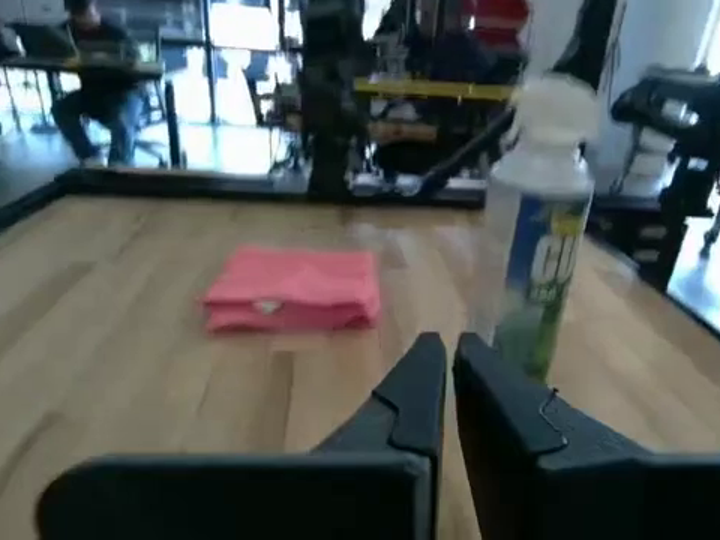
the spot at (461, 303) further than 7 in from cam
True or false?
true
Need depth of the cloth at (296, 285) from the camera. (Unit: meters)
approx. 0.439 m
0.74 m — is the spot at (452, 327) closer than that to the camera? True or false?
true
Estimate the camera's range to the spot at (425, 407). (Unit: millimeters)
approx. 68 mm
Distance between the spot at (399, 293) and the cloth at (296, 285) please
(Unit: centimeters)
approx. 9.3 cm
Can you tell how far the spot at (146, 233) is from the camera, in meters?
approx. 0.536 m
